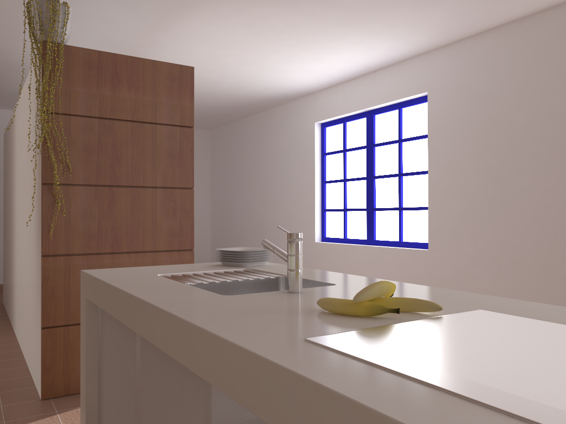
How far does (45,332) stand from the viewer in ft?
8.93

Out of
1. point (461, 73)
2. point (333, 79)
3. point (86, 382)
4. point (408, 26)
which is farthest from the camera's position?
point (333, 79)

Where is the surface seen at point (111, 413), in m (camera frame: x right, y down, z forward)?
(-0.61, 0.72, 1.76)

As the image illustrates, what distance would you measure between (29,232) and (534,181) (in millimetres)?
3563

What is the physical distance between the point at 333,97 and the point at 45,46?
3.44 m

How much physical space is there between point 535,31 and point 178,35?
8.98 ft

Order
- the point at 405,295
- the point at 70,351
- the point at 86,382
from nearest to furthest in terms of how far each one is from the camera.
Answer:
the point at 405,295
the point at 86,382
the point at 70,351

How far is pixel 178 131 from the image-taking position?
124 inches

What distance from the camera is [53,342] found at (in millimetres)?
2742

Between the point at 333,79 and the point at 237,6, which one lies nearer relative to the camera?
the point at 237,6

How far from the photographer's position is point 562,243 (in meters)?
3.41

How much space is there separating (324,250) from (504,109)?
2.60 meters

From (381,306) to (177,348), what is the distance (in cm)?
45

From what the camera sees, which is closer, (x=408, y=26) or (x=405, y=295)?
(x=405, y=295)

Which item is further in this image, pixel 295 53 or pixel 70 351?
pixel 295 53

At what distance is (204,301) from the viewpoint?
1.26 m

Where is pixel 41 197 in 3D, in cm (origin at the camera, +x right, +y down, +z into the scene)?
(-135, -8, 274)

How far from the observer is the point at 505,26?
378cm

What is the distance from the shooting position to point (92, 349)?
1.93 metres

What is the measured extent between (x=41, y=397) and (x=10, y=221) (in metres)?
2.67

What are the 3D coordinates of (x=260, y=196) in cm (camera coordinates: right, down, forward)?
(-32, -22, 696)

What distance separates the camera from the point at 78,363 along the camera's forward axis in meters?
2.81

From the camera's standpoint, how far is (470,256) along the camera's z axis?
4.04 m
